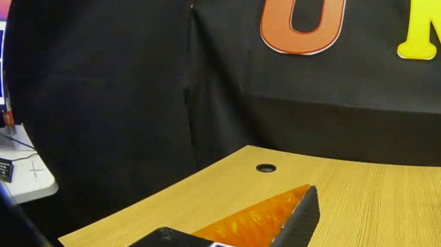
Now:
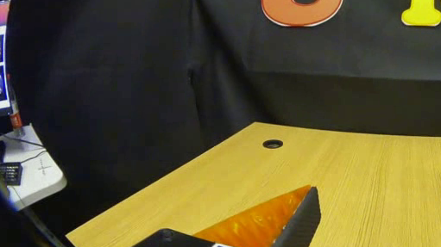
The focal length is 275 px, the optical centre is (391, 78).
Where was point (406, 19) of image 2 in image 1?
[401, 52]
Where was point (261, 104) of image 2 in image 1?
[255, 129]
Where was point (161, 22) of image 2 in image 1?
[160, 39]
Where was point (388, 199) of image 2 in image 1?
[381, 226]
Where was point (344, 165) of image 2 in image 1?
[340, 186]
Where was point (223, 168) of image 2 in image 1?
[216, 189]
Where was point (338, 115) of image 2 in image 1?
[331, 143]
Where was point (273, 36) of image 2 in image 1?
[270, 62]
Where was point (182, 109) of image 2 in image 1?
[175, 127]
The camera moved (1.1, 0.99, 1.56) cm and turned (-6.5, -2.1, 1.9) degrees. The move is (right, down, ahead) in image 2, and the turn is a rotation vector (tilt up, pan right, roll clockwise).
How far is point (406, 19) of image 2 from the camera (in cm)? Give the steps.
In image 1: (401, 52)
Lens distortion: too large to triangulate
Depth by eye ≈ 70.2 cm
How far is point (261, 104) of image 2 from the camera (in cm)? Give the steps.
In image 1: (255, 129)
Lens distortion: too large to triangulate
Depth by eye ≈ 74.8 cm
